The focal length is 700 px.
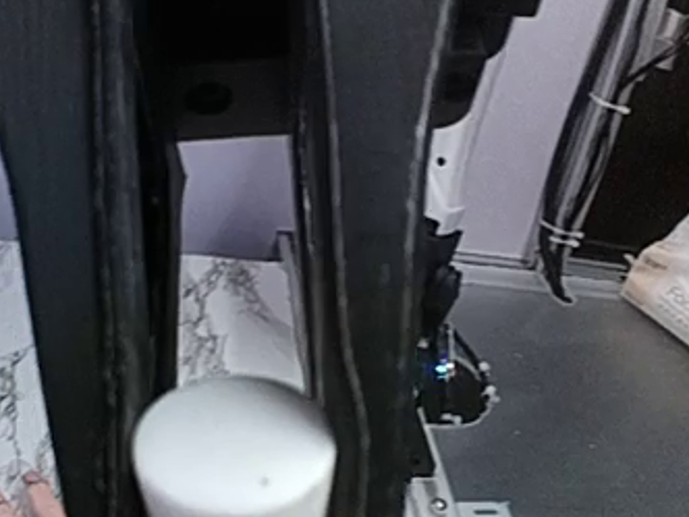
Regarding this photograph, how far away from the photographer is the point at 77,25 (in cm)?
5.3

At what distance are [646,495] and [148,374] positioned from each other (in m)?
0.520

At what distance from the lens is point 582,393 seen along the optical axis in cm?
57.3

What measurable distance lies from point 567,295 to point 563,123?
0.577 feet

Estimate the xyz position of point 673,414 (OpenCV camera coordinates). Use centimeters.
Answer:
(30.0, 13.3, 57.7)

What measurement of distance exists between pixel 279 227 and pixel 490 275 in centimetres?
22.2

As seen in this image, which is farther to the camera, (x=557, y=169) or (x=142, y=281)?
(x=557, y=169)

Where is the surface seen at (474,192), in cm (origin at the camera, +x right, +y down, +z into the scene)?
(13.3, -6.8, 71.0)

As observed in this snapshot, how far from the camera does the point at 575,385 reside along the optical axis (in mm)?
584

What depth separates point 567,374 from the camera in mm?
591

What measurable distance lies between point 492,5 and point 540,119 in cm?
60.6

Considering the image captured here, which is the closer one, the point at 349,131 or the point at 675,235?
the point at 349,131

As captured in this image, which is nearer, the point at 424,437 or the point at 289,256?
the point at 424,437

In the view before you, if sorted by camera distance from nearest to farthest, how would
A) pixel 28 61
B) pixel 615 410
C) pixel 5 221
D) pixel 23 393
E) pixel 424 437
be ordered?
1. pixel 28 61
2. pixel 23 393
3. pixel 424 437
4. pixel 615 410
5. pixel 5 221

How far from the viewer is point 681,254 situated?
68.9 cm

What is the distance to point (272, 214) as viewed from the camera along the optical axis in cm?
67.9

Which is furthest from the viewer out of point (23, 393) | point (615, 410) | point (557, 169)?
point (557, 169)

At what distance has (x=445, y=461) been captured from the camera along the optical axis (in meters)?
0.471

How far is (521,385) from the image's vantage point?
0.565 metres

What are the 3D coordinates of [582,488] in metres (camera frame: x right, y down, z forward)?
(0.177, 0.163, 0.474)

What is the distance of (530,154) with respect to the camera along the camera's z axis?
0.698 m

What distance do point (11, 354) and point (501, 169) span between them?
0.491 meters
